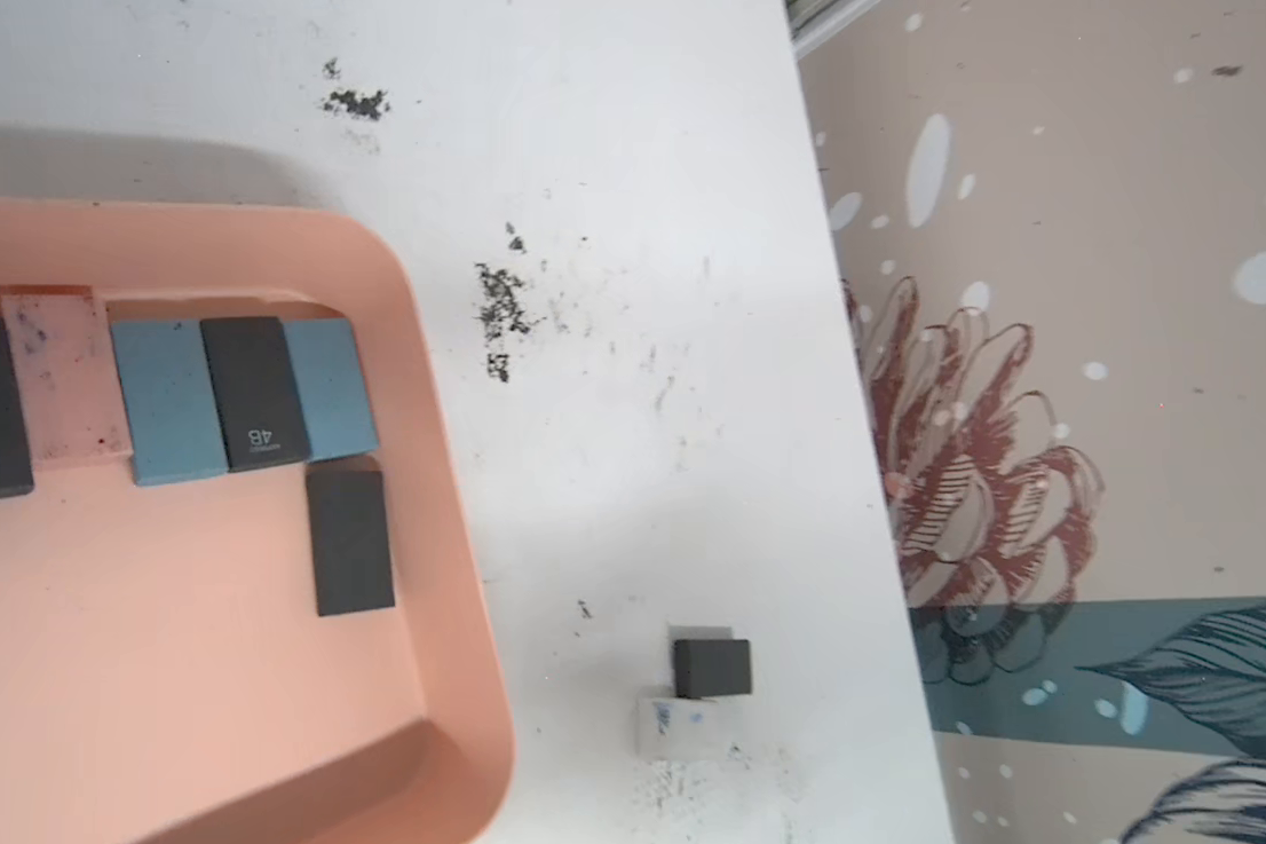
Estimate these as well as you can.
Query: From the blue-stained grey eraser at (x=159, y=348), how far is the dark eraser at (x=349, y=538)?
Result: 7.8 centimeters
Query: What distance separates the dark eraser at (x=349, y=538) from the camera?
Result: 25.7 centimeters
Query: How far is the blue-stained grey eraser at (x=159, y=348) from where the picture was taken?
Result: 22.8 centimeters
